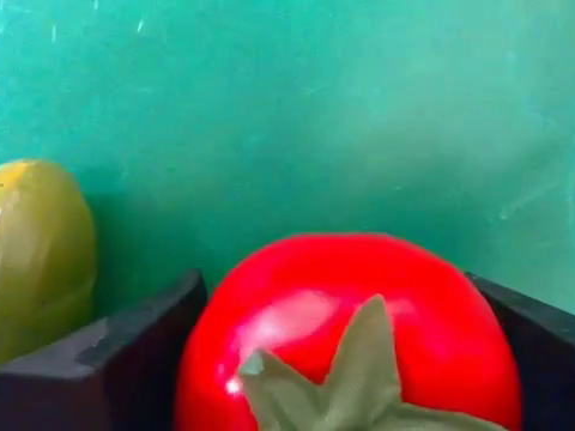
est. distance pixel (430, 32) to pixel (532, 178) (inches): 2.2
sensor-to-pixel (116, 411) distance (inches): 2.5
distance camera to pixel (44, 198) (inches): 3.5
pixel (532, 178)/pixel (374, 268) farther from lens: pixel (532, 178)
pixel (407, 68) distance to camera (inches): 4.5
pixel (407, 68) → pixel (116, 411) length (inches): 4.4
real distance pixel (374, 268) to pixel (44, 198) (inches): 2.9
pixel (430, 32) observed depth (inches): 4.4
